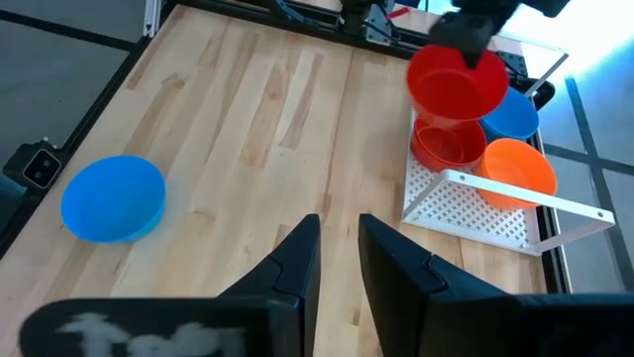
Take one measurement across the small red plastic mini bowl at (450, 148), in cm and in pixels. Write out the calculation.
Real span ≈ 11.8 cm
Opposite edges: (411, 144), (485, 147)
Span in pixels = sqrt((485 - 411)^2 + (147 - 144)^2) = 74 px
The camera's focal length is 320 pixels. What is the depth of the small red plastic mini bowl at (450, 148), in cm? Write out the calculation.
Depth = focal length * real span / span in pixels = 320 * 11.8 / 74 = 51.0 cm
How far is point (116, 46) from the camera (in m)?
1.653
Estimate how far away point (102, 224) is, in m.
0.421
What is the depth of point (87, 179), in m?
0.415
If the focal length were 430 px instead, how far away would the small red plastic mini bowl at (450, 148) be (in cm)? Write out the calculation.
Depth = focal length * real span / span in pixels = 430 * 11.8 / 74 = 68.6 cm
